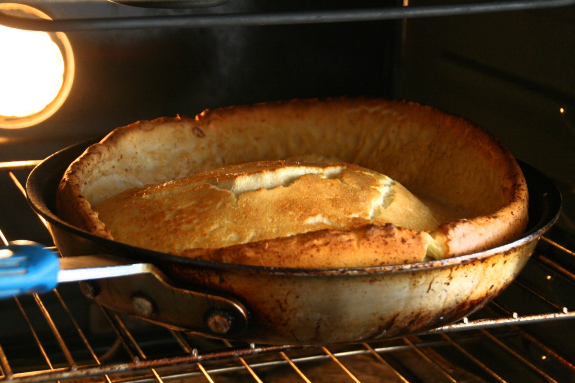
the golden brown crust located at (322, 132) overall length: 0.263 m
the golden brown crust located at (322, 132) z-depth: 0.556 m
